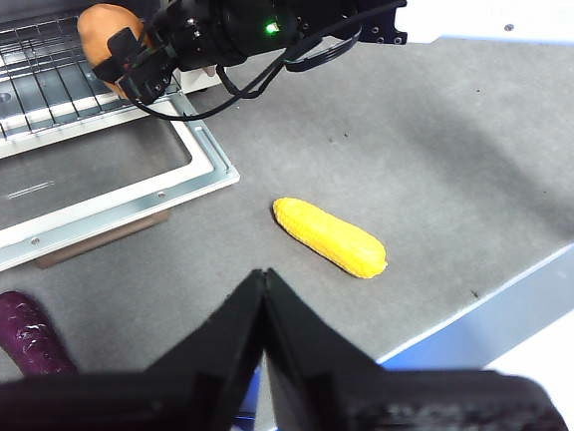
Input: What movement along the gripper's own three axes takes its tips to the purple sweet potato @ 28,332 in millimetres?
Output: 195 mm left, 170 mm down, 207 mm forward.
